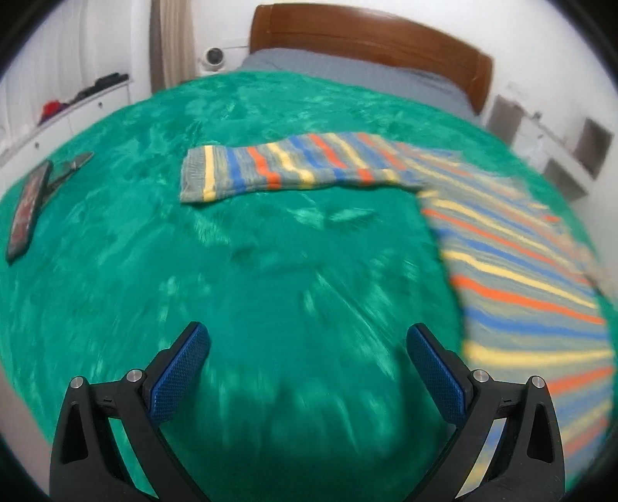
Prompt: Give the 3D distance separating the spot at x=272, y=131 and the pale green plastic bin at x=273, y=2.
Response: I'd need a view that shows the pale green plastic bin, and this one doesn't.

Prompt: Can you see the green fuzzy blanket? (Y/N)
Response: Y

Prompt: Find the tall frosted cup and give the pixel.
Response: I can't see the tall frosted cup here.

